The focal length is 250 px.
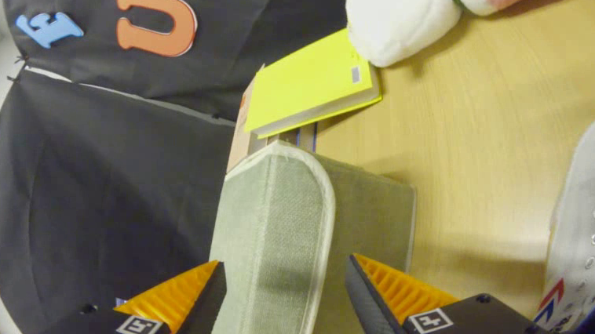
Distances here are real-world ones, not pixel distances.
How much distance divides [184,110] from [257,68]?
433 millimetres

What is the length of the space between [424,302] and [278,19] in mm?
650

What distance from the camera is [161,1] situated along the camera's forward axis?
0.451 meters

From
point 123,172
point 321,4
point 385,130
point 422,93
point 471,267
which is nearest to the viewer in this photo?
point 471,267

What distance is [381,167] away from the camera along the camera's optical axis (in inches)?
12.63

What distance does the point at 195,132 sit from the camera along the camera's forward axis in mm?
967

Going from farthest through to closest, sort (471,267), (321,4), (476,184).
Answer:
(321,4) → (476,184) → (471,267)

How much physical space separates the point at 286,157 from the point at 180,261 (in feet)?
3.081

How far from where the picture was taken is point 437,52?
10.49 inches

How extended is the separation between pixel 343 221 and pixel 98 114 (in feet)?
3.592

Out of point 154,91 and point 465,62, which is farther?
point 154,91

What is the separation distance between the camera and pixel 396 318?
0.076 meters

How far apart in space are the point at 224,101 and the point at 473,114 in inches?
33.72

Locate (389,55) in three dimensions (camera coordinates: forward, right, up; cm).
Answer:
(26.4, 11.4, 15.4)

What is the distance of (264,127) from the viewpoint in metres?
0.449

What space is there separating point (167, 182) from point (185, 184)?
0.075 meters

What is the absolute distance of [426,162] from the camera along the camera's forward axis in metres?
0.261

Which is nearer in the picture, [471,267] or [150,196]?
[471,267]

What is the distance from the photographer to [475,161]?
0.203 meters

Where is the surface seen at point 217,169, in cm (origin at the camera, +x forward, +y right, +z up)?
(98.9, -32.1, -1.4)

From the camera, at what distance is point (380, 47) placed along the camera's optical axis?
10.41 inches

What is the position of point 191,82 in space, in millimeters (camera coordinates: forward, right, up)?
(798, -374, 344)

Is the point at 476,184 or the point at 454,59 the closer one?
the point at 476,184
